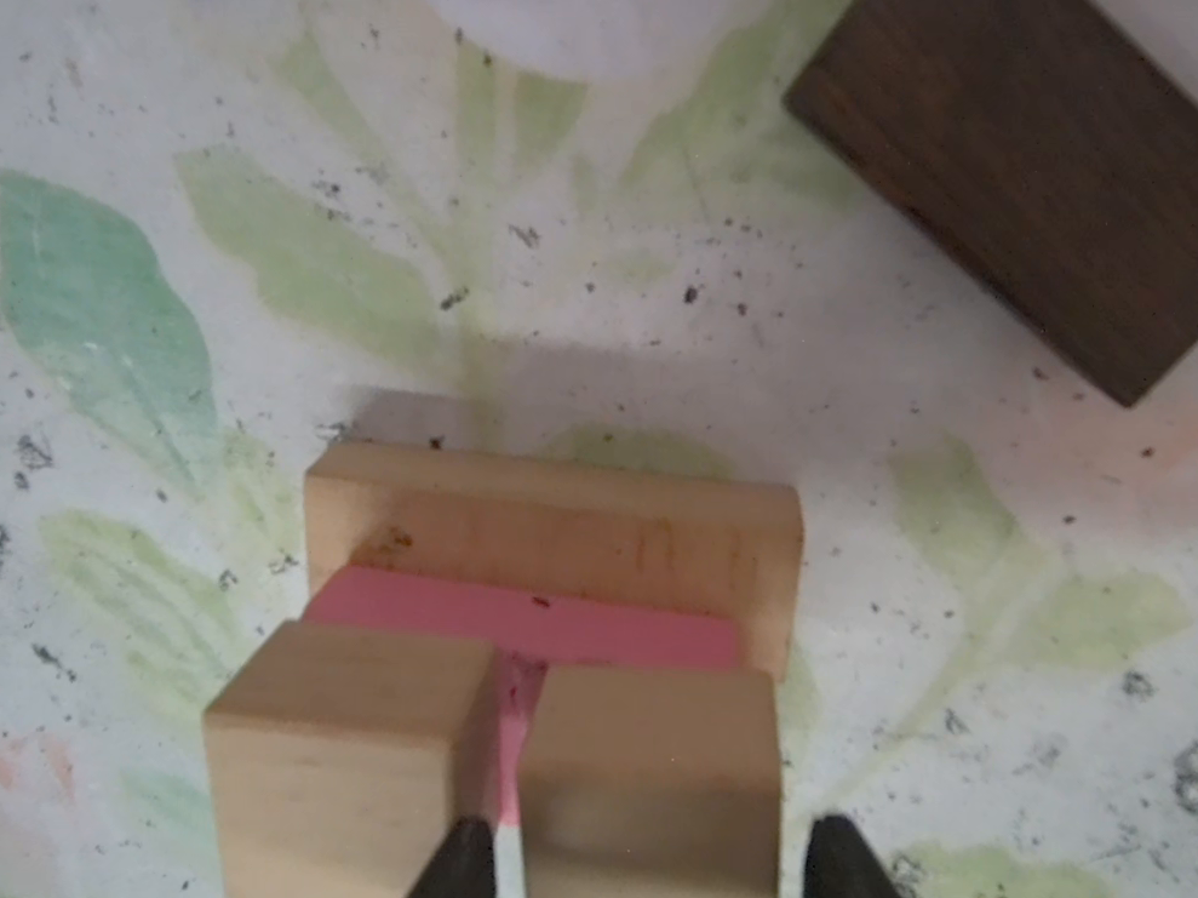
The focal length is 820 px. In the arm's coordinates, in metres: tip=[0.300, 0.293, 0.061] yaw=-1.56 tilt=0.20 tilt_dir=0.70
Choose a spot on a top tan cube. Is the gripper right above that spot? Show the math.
Top tan cube: pixel (643, 749)
Going straight down, the gripper lands at: (639, 868)
Offset right in the image ≈ 0.000 m
Offset up in the image ≈ 0.013 m
Image right, in the arm's axes = (cos(yaw), sin(yaw)) = (cos(-1.56), sin(-1.56)) = (0.011, -1.000)
Image up, in the arm's axes = (-sin(yaw), cos(yaw)) = (1.000, 0.011)
Move = offset right * image right + offset up * image up = 0.000 * (0.011, -1.000) + 0.013 * (1.000, 0.011) = (0.013, 0.000) m
Goal = tip + move = (0.300, 0.293) + (0.013, 0.000) = (0.313, 0.293) m
Length of the move = sqrt(0.013^2 + 0.000^2) = 0.013 m
Lined up (within 0.02 m)? 0.013 < 0.02, so yes
